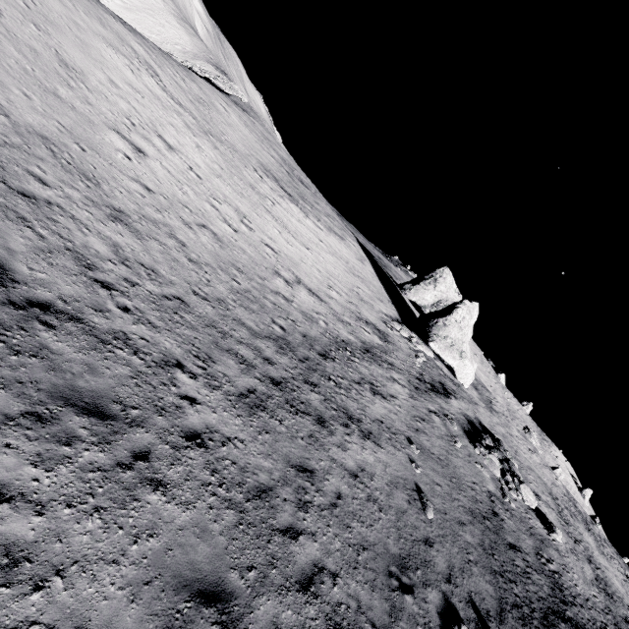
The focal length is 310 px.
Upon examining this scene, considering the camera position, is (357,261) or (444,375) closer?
(444,375)

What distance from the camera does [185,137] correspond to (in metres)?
19.8

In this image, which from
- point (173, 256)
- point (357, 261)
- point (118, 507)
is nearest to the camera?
point (118, 507)

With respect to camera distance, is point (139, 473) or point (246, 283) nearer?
point (139, 473)

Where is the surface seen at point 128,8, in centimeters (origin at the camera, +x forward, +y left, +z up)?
(5609, 3322, 5460)

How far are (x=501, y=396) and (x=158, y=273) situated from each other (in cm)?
8467

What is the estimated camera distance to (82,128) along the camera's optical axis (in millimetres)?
12758

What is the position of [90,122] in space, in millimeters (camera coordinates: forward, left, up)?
(13477, 9581, 8233)

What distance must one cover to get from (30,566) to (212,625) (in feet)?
9.75

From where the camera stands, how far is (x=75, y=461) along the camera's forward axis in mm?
5527

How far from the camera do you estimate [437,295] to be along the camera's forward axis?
128ft

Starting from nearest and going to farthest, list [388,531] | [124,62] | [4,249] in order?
[4,249] < [388,531] < [124,62]

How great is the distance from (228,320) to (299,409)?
4.29m

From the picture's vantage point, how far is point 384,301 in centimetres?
2950

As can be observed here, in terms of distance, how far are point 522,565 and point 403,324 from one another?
17187mm

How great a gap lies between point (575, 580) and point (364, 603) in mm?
15181

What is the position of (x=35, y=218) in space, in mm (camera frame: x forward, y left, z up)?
(8617, 7634, 2626)

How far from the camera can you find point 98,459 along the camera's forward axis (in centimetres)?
582

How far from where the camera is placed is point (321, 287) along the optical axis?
2139 centimetres

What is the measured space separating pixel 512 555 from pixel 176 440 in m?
15.1

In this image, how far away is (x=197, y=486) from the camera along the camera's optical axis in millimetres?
6855

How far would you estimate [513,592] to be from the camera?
11641 millimetres

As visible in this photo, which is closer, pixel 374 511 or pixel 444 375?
pixel 374 511
